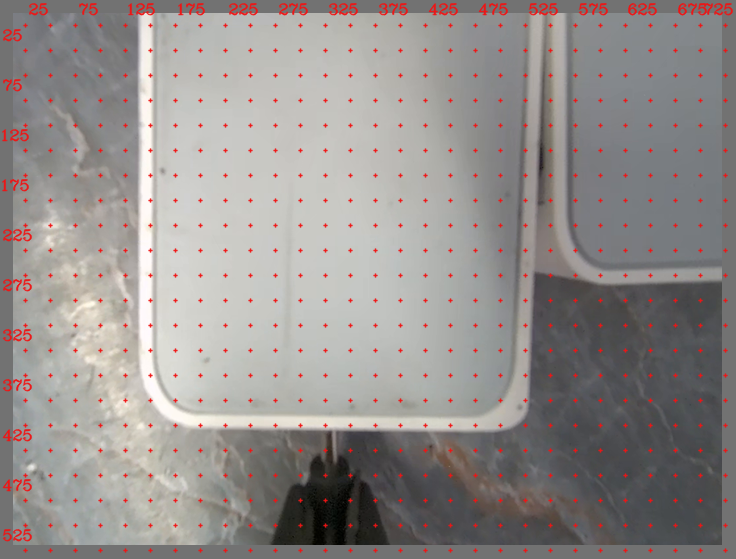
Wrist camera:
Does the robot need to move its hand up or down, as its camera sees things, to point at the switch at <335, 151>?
up

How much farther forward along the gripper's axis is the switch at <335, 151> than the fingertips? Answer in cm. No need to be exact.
2 cm

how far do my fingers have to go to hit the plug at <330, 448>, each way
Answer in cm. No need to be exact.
right 0 cm / up 1 cm / forward 1 cm

